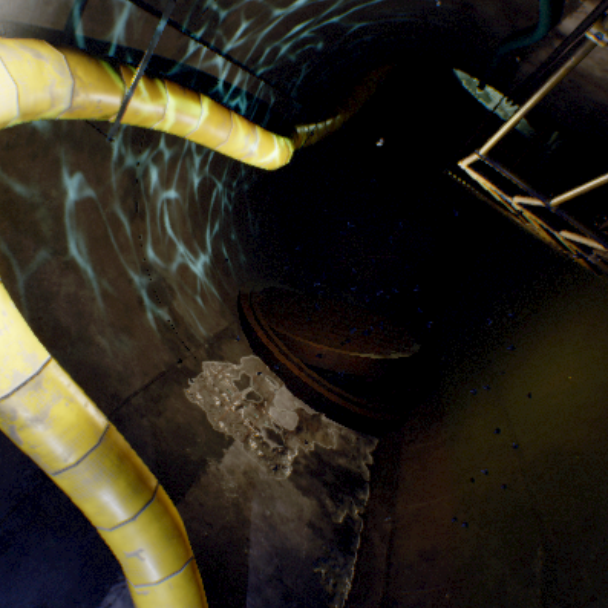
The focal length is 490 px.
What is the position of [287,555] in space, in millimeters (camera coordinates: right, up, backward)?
(-155, -2146, -3996)

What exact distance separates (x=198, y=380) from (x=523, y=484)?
3.16m

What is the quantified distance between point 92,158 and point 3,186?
0.96 meters

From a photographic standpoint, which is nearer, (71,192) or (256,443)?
(71,192)

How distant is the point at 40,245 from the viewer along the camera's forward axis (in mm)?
3753

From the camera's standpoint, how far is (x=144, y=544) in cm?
260

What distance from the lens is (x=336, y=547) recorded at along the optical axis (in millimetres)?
4379

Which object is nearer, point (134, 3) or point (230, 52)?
point (134, 3)

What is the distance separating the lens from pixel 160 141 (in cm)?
517

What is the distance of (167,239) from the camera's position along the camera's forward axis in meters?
5.66

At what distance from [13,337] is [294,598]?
9.97 ft

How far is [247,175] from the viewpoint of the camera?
809 centimetres

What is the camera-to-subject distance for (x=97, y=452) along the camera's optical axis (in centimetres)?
242

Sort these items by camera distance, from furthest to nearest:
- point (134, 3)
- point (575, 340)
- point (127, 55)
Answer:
point (575, 340) > point (127, 55) > point (134, 3)

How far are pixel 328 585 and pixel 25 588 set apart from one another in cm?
236

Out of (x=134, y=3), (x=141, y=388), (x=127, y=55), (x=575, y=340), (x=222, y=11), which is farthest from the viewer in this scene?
(x=575, y=340)

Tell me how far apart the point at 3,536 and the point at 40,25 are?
3321mm

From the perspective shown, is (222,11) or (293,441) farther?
(293,441)

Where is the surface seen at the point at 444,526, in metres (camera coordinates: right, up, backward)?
(1.29, -2.09, -4.55)

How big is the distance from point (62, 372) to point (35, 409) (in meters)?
0.23

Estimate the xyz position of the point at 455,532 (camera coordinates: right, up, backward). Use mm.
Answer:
(1343, -2074, -4397)

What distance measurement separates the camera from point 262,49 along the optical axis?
19.4 feet

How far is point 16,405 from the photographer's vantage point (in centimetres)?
217
